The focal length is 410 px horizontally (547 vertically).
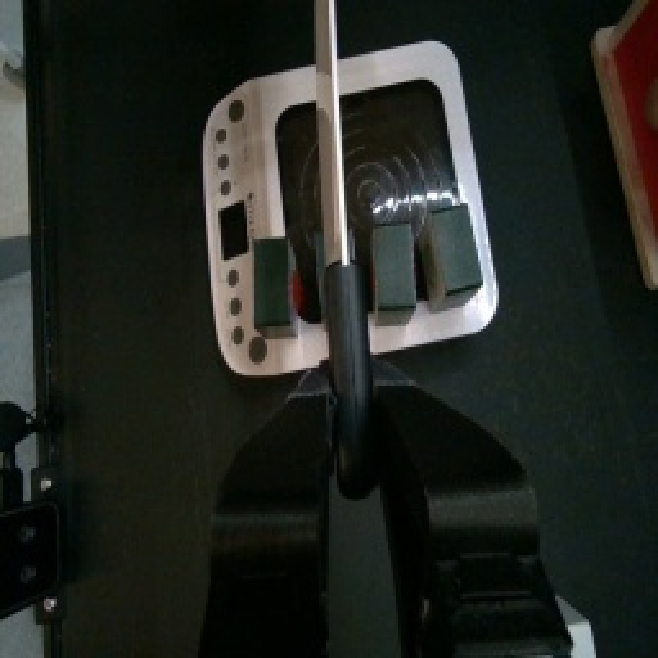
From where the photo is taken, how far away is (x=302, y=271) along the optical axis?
10.20 inches

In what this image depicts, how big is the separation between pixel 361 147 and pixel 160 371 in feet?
0.596

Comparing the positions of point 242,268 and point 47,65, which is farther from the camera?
point 47,65

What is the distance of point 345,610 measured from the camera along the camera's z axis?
25.9 centimetres

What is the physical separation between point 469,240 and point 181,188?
8.32 inches

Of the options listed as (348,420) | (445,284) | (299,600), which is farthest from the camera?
(445,284)

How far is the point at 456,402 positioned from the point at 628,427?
115 millimetres

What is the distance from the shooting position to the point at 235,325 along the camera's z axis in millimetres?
264

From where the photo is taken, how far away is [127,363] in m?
0.287

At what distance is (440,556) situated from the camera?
72mm

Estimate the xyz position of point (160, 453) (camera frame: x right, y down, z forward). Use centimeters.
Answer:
(-11.8, 6.5, 27.7)

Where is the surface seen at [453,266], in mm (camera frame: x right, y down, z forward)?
(66, -25, 219)

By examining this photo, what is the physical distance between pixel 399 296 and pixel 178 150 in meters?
0.200

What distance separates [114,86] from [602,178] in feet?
1.243

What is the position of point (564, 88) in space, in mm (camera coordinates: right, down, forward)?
(176, -135, 302)

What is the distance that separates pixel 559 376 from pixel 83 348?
13.23 inches

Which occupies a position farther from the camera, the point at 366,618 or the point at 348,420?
the point at 366,618

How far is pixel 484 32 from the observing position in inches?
12.28

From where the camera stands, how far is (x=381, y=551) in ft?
0.863

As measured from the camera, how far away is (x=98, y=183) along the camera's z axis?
30.9cm

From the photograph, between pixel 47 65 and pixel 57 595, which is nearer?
pixel 57 595

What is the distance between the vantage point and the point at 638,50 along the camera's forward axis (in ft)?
0.882

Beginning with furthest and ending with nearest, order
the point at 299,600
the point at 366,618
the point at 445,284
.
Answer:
1. the point at 366,618
2. the point at 445,284
3. the point at 299,600
